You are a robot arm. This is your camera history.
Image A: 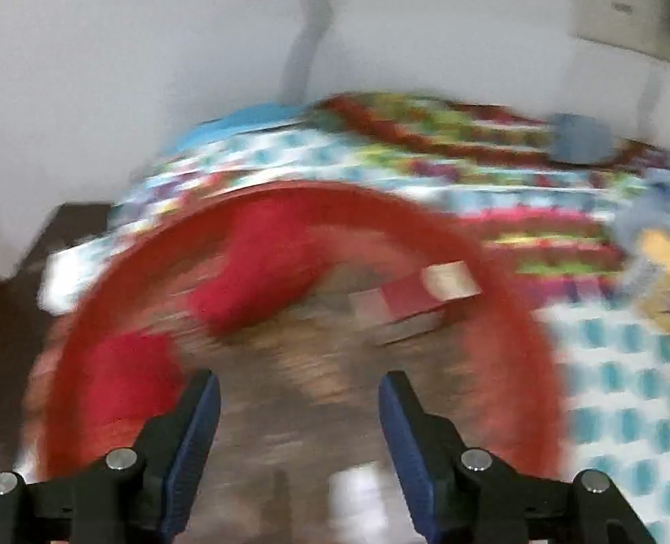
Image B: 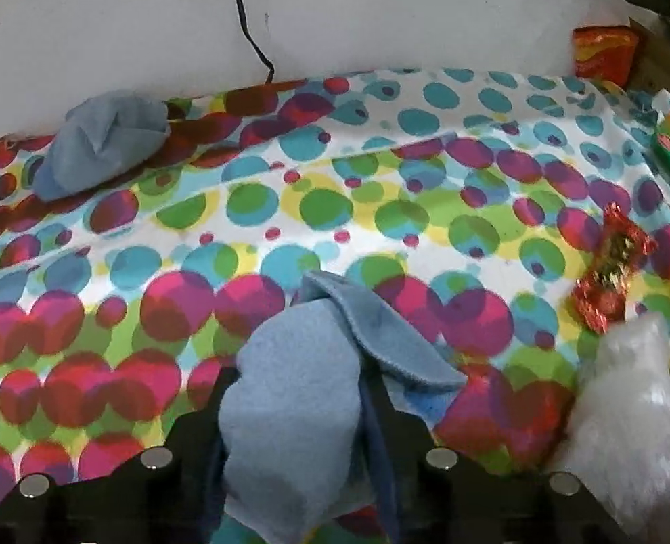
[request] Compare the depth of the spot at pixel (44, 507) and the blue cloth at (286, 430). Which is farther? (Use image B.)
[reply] blue cloth at (286, 430)
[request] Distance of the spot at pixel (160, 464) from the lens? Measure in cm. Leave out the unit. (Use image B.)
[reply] 6.7
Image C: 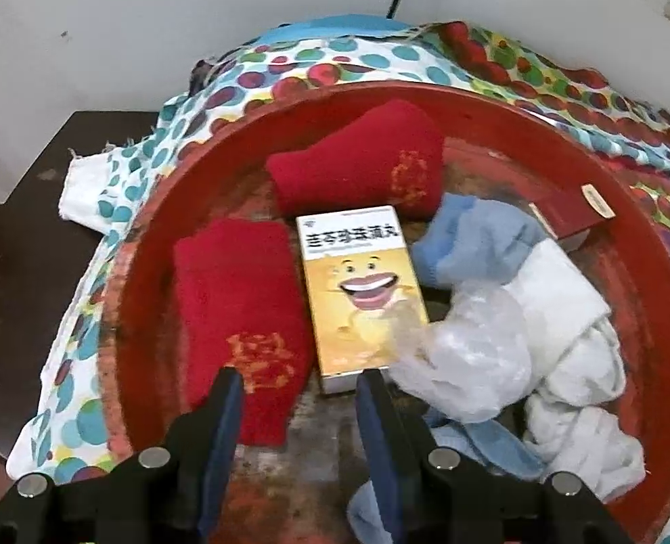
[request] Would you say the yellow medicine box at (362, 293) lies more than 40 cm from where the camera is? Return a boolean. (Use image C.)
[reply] False
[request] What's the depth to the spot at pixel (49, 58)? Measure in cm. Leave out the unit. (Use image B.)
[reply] 17.5
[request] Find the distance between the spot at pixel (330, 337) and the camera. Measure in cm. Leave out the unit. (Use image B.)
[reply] 10.1
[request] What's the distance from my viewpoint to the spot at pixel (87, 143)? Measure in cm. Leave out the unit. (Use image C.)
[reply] 49.6
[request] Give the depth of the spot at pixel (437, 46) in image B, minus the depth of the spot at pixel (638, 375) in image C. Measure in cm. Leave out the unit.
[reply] 4.4
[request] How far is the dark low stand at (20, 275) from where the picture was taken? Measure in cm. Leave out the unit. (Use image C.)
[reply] 38.3
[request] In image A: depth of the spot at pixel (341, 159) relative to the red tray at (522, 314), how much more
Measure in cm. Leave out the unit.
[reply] 12.8
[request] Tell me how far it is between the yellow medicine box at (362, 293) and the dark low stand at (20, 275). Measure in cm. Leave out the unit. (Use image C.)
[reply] 42.4
